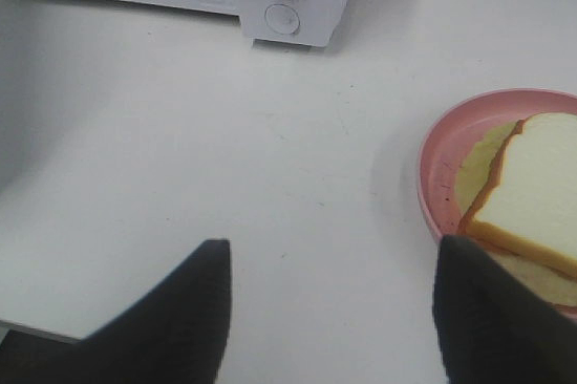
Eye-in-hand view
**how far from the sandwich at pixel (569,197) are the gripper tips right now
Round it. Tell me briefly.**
The straight-line distance between the gripper tips and the sandwich at pixel (569,197) is 30 cm.

